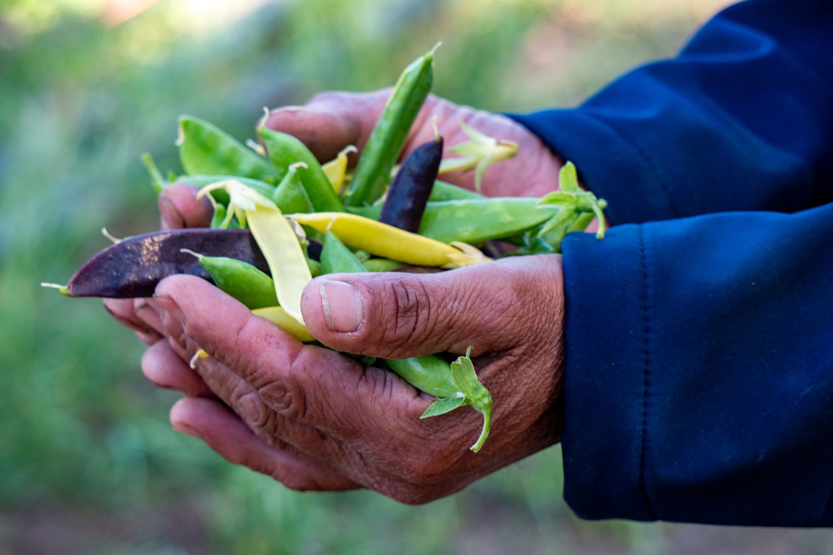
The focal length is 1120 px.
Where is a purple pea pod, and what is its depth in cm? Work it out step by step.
Location: (158, 261)
Endpoints: (61, 289), (253, 239)
Apparent size = √((253 − 61)² + (289 − 239)²) = 198 px
Actual size ≈ 6.6 cm
Distance = focal length × actual size / apparent size = 1120 × 6.6 / 198 = 37.3 cm
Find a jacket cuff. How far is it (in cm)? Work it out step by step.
Location: (606, 375)
Endpoints: (606, 517), (609, 230)
Apparent size = √((609 − 606)² + (517 − 230)²) = 287 px
Actual size ≈ 9.3 cm
Distance = focal length × actual size / apparent size = 1120 × 9.3 / 287 = 36.3 cm
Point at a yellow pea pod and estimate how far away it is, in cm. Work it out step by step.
Location: (390, 240)
Endpoints: (291, 215), (488, 260)
Apparent size = √((488 − 291)² + (260 − 215)²) = 202 px
Actual size ≈ 7.0 cm
Distance = focal length × actual size / apparent size = 1120 × 7.0 / 202 = 38.8 cm
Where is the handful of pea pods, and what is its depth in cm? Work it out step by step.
Location: (344, 224)
Endpoints: (61, 287), (602, 220)
Apparent size = √((602 − 61)² + (287 − 220)²) = 545 px
Actual size ≈ 19.3 cm
Distance = focal length × actual size / apparent size = 1120 × 19.3 / 545 = 39.7 cm
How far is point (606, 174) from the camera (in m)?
0.453
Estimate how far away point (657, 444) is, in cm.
35.8
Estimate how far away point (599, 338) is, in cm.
35.7
